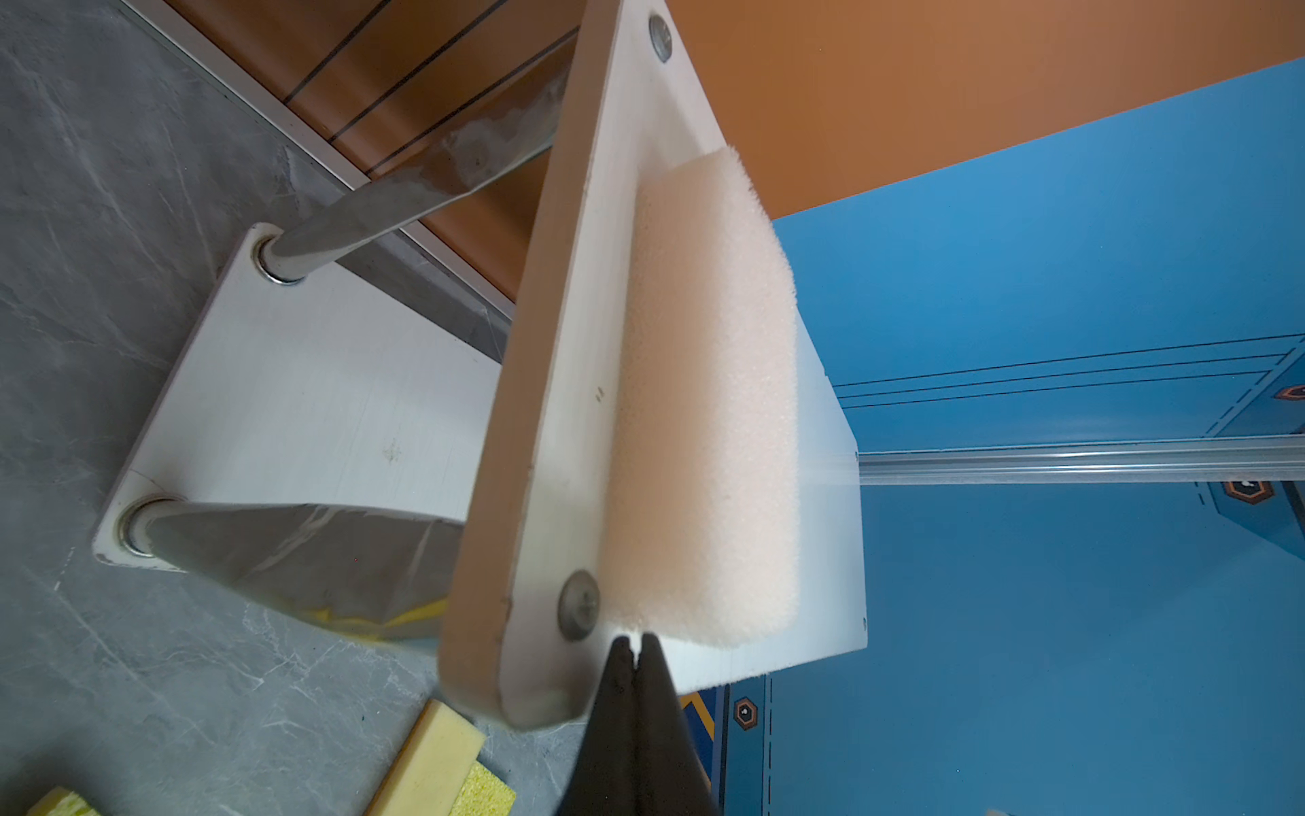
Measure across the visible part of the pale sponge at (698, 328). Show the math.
Actual size ≈ 11.1 cm
Edge pixels: (698, 158), (698, 642)
Size in pixels = 642 - 158 = 484 px
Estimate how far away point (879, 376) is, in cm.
62.1
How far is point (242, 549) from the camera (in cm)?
16.7
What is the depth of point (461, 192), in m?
0.203
